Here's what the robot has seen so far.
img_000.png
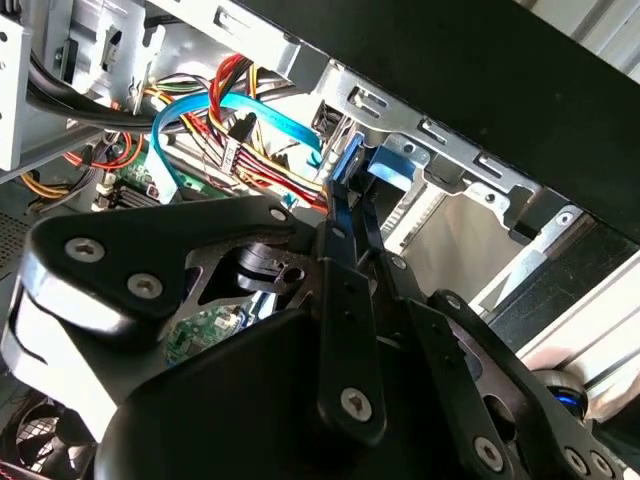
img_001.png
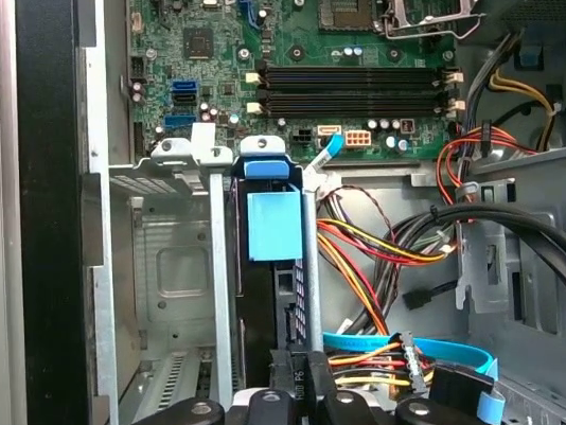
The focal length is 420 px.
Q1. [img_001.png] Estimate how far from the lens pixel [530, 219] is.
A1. About 23.6 centimetres.

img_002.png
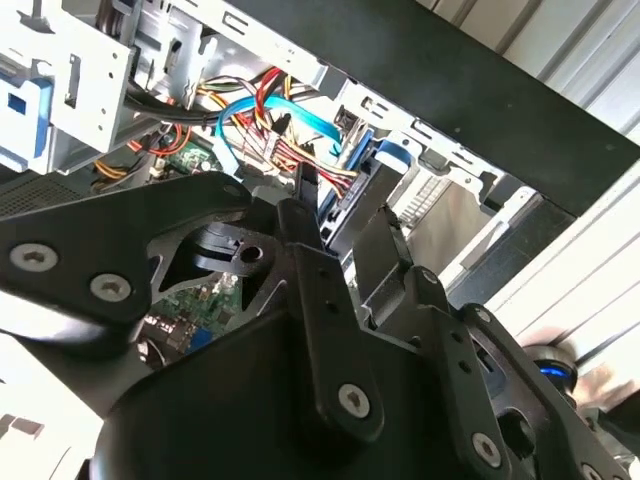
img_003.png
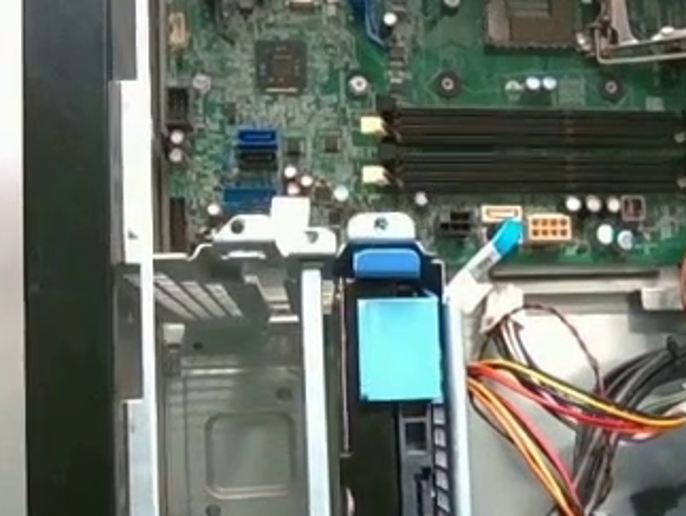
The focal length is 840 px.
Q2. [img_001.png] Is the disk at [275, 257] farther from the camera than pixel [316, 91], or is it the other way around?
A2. Pixel [316, 91] sits farther back.

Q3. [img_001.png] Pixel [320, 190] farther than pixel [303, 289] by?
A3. It's 13.8 centimetres farther away.

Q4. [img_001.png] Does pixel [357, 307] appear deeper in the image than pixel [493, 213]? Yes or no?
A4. yes

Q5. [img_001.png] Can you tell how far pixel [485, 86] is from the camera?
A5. 31.5 centimetres from the camera.

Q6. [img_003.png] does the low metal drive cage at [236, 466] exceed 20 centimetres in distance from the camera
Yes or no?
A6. yes

